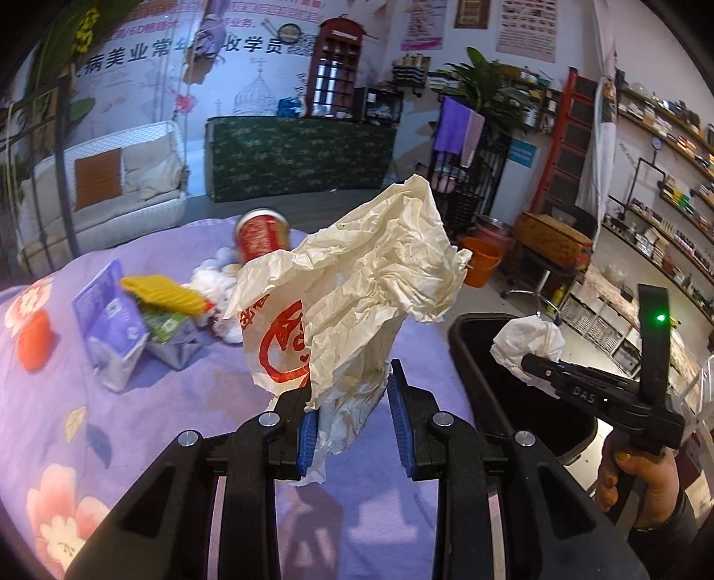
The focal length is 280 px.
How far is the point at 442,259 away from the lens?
0.285ft

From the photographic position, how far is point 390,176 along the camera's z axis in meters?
2.883

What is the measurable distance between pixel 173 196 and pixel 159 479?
58.03 inches

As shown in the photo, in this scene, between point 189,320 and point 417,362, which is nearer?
point 189,320

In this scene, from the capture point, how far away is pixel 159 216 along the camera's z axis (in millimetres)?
1046

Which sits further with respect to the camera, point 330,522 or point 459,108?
point 459,108

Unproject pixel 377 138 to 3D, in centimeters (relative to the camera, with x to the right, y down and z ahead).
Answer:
(19.9, -172.1, 254.3)

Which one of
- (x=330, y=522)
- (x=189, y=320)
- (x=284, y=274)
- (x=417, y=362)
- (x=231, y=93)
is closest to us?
(x=284, y=274)

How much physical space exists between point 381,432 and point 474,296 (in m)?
1.634

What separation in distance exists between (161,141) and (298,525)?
1930mm

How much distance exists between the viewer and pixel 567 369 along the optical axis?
0.567ft

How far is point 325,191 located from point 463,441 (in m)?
2.742

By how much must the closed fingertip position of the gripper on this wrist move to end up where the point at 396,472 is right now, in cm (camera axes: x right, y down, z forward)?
(3.0, 10.0, 5.3)

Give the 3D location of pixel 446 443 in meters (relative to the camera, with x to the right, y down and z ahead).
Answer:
(0.024, 0.040, 0.066)

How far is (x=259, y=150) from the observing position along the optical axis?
6.367 ft

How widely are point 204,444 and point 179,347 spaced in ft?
0.698

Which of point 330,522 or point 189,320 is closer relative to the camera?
point 330,522

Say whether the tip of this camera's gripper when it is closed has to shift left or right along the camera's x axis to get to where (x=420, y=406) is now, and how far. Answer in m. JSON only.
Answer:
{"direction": "right", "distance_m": 0.020}

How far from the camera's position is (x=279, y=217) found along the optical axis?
1.209 ft

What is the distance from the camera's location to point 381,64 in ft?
7.698

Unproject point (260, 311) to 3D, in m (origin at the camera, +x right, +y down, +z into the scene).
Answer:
(-0.041, 0.005, 0.110)

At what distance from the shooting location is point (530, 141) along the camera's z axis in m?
1.647

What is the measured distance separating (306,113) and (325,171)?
0.698 m

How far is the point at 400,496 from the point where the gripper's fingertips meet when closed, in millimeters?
123

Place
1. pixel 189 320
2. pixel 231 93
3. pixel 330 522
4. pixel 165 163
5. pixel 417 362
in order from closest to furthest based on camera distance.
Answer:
pixel 330 522 → pixel 189 320 → pixel 417 362 → pixel 165 163 → pixel 231 93

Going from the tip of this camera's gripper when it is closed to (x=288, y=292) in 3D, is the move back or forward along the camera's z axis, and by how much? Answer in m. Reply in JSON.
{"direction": "back", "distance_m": 0.023}

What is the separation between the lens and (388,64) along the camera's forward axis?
2.313 metres
